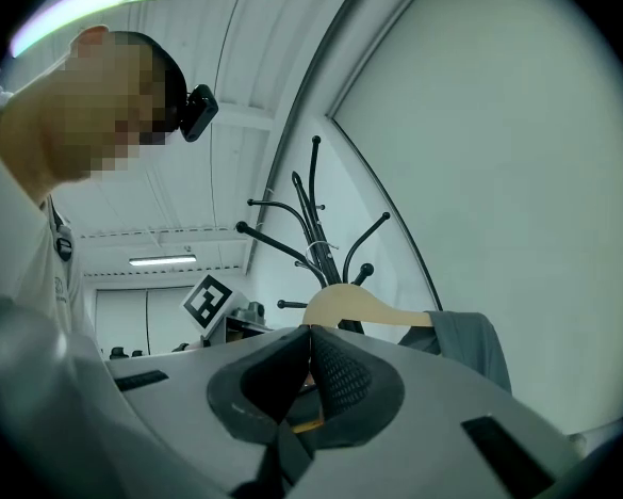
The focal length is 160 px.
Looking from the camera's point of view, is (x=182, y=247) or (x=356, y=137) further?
(x=182, y=247)

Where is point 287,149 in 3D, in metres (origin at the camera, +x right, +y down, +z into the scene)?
(-0.237, -0.977, 1.411)

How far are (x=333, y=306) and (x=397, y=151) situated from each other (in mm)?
816

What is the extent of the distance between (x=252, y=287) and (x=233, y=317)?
4219 mm

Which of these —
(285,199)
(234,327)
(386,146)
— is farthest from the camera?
(285,199)

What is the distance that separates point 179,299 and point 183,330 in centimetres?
81.6

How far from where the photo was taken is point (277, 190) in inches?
67.45

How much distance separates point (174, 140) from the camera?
3.501 feet

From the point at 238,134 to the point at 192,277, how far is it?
12.977ft

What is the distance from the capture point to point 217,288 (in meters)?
0.184

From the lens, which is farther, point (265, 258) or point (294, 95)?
point (265, 258)

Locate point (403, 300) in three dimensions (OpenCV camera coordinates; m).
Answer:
(0.357, 0.199, 0.568)

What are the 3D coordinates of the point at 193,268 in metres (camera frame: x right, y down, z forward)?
(-3.118, 0.509, 3.664)

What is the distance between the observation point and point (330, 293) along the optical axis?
0.212 m

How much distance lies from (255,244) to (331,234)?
250.3 centimetres

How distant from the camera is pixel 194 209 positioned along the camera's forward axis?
1.984 meters

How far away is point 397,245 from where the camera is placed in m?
0.639

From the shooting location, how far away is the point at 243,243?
3.202m

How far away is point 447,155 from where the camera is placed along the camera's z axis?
465 mm

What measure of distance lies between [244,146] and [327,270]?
171.6cm

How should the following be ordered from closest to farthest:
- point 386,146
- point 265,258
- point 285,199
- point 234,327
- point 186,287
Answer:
point 234,327 < point 386,146 < point 285,199 < point 265,258 < point 186,287

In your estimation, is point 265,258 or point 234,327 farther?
point 265,258

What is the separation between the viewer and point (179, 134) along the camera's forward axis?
105.0 cm
